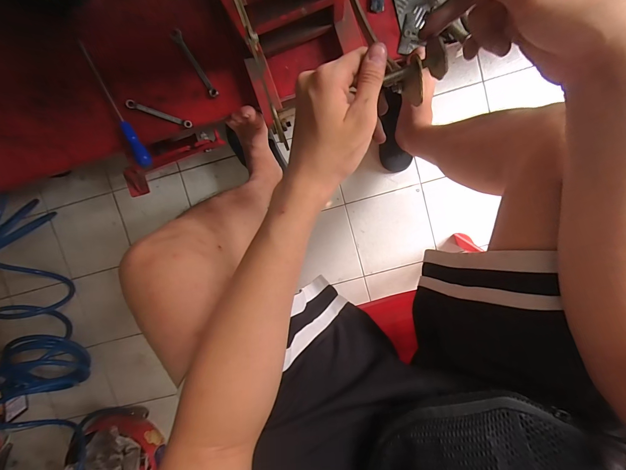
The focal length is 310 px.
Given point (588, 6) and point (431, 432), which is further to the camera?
point (431, 432)

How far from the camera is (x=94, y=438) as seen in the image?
83.5 centimetres

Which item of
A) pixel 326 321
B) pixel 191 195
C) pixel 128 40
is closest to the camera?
pixel 326 321

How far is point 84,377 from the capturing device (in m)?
0.848

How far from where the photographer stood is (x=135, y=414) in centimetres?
85.0

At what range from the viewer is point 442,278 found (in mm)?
412

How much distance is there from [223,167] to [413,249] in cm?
53.6

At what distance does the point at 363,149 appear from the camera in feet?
0.815

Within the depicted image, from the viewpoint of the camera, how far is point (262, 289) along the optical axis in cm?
25.4

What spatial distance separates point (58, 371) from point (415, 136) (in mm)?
1081

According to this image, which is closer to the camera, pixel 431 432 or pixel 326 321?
pixel 431 432

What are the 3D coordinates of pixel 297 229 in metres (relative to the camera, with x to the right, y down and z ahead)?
(-0.013, -0.005, 0.256)

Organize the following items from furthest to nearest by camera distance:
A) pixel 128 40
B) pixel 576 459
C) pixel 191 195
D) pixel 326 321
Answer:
1. pixel 191 195
2. pixel 128 40
3. pixel 326 321
4. pixel 576 459

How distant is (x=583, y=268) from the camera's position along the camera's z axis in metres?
0.248

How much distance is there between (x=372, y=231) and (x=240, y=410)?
0.618 m

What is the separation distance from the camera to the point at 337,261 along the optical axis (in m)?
0.816

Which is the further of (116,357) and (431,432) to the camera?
(116,357)

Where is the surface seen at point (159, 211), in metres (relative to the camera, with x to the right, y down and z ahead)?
(-0.419, -0.065, 0.842)

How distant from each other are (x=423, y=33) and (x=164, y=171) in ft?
2.360

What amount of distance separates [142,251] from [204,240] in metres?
0.067

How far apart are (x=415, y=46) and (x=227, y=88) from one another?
364mm

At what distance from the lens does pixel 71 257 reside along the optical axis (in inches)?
31.98

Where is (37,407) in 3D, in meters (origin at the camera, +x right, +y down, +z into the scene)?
(-0.769, 0.480, 0.861)
